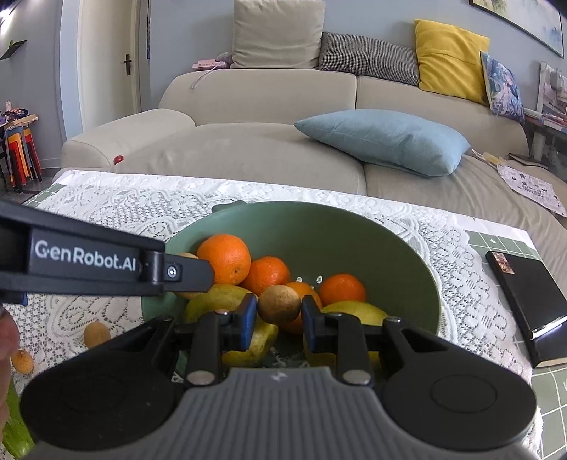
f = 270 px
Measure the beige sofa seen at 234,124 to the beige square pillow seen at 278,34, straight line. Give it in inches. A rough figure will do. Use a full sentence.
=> The distance separating the beige sofa seen at 234,124 and the beige square pillow seen at 278,34 is roughly 22 inches.
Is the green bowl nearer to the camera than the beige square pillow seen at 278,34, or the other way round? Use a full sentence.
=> Comparing the beige square pillow seen at 278,34 with the green bowl, the nearer to the camera is the green bowl.
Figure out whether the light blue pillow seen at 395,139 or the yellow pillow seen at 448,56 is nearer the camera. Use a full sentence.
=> Comparing the yellow pillow seen at 448,56 and the light blue pillow seen at 395,139, the smaller distance from the camera belongs to the light blue pillow.
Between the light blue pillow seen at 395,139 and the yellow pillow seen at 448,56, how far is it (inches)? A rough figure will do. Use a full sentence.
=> The estimated distance from the light blue pillow seen at 395,139 to the yellow pillow seen at 448,56 is 34 inches.
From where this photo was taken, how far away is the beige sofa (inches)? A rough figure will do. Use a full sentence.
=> The camera's distance to the beige sofa comes out to 39 inches.
